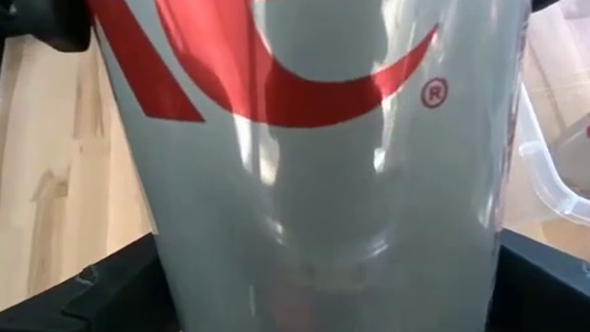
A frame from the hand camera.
sensor-to-point <234, 257> distance	64 millimeters
point <550, 39> z-depth	419 millimeters
camera-to-point <431, 204> distance	62 millimeters
point <75, 63> range from camera	473 millimeters
d(point <167, 247>, point <255, 288>)	18 millimeters
true distance point <367, 260> to point <550, 39>	458 millimeters
